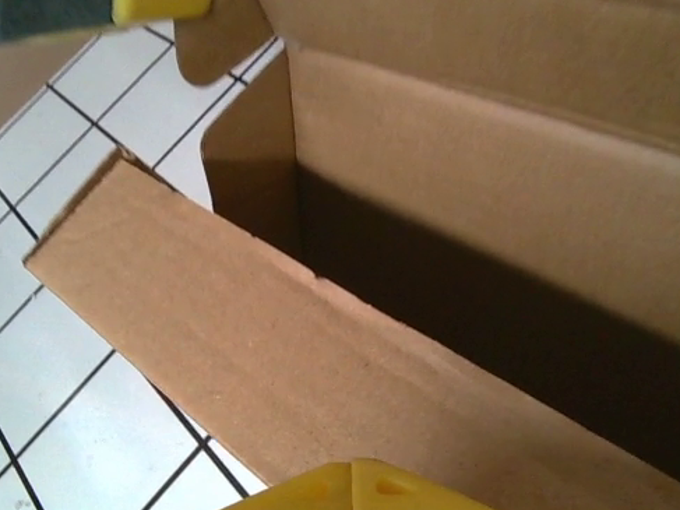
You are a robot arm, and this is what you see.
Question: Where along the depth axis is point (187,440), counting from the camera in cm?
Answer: Approximately 31 centimeters.

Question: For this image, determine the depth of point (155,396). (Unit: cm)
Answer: Approximately 33 centimeters.

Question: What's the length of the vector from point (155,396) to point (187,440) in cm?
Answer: Approximately 4 centimeters.

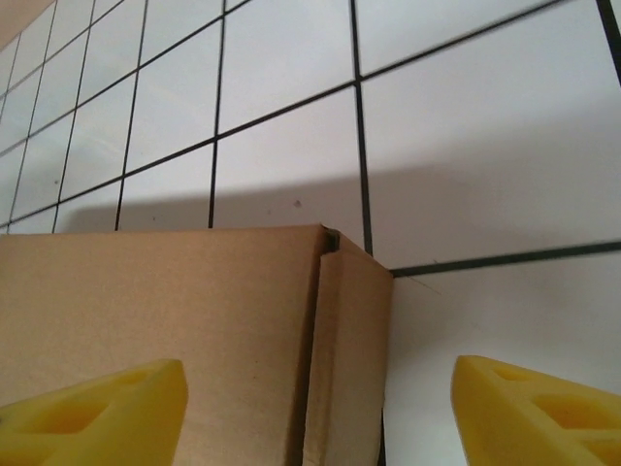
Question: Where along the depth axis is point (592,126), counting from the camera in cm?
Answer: Approximately 13 centimeters.

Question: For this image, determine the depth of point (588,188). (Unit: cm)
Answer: Approximately 13 centimeters.

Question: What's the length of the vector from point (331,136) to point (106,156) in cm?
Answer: Approximately 22 centimeters.

